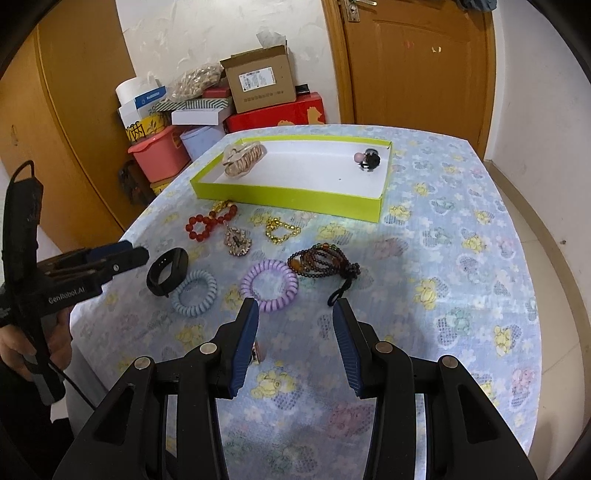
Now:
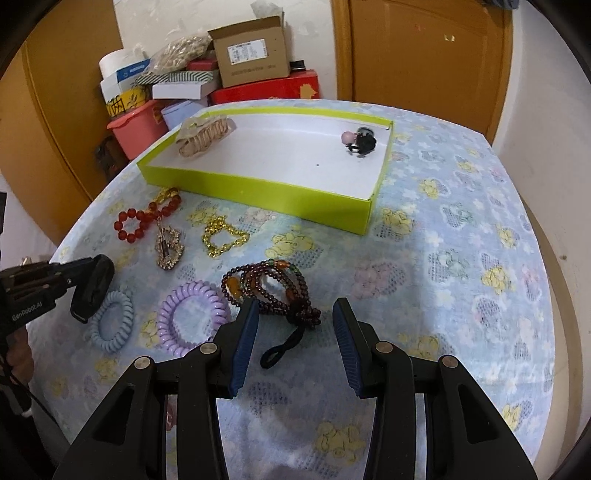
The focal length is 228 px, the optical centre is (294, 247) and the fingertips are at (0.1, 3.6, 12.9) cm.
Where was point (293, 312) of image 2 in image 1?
[343, 268]
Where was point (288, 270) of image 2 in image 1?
[331, 249]
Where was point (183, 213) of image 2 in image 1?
[243, 218]
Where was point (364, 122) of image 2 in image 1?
[370, 144]
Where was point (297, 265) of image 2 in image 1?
[337, 244]
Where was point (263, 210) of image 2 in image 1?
[306, 212]
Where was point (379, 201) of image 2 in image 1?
[385, 200]
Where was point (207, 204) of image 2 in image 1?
[261, 210]
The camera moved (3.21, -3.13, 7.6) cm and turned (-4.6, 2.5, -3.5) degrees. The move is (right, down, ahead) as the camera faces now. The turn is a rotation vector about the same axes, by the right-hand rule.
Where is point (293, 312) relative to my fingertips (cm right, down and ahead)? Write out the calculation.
Match in image 1: (343, 268)
Lens distortion: small
Without the rotation = (343, 268) rotated by (4.6, -2.5, 3.5) degrees = (332, 252)
Disparity in y = 252 − 312 = -60 px
Pixels from centre = 252 − 247 = 5 px
Depth = (focal length × move down − pixels from centre × move ahead) / disparity = (228 × (-3.13) − 5 × 7.6) / (-60) = (-713.64 − 38) / (-60) = -751.64 / (-60) = 12.5 cm
Right of the camera = (x − centre x) × depth / focal length = (293 − 294) × 12.5 / 228 = -0.1 cm
Down from the camera = (y − centre y) × depth / focal length = (312 − 247) × 12.5 / 228 = 3.6 cm
From the fingertips = (right, down, depth) − fingertips = (-0.1, 3.6, 12.5) − (0.1, 3.6, 12.9) = (-0.2, 0.0, -0.4) cm
Between the fingers? yes
